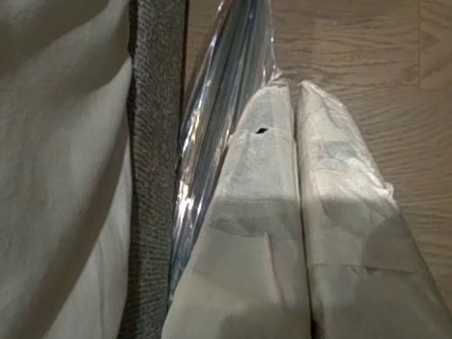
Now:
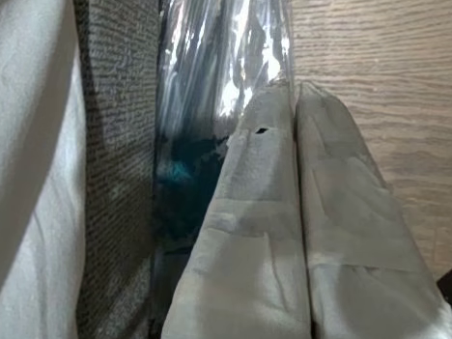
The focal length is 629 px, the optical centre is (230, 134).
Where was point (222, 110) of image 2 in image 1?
hidden
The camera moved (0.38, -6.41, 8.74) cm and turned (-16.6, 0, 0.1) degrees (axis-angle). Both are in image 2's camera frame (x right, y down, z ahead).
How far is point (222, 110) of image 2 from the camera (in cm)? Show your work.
Same point in image 1: hidden, so can't triangulate
Estimated depth: about 51.3 cm
